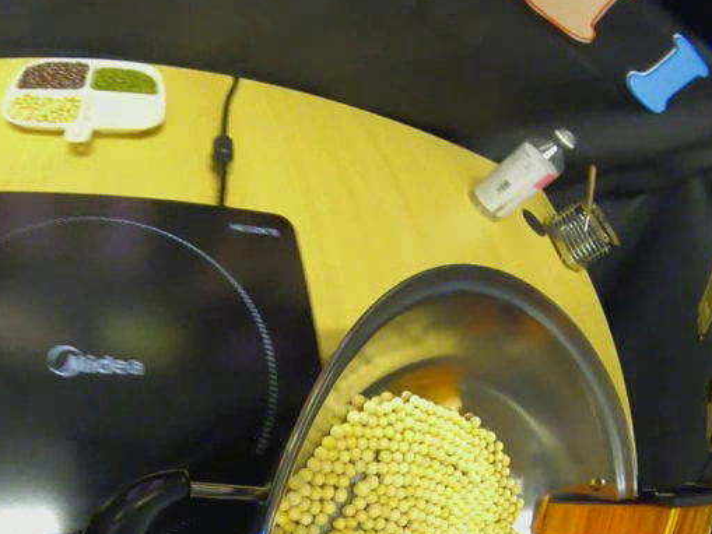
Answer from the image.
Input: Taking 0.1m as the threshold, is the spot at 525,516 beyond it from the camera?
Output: Yep
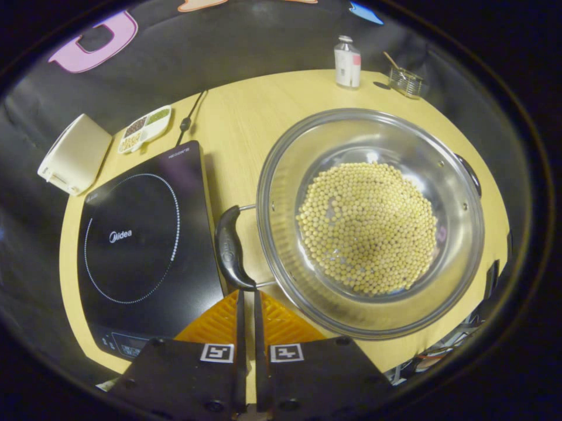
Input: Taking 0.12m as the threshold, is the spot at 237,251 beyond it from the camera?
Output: Yep
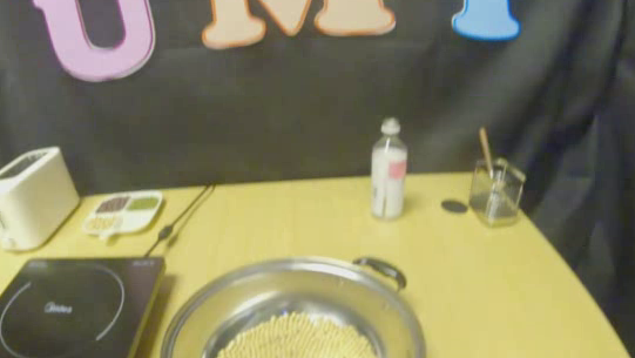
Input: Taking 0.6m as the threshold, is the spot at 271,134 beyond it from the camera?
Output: Yep
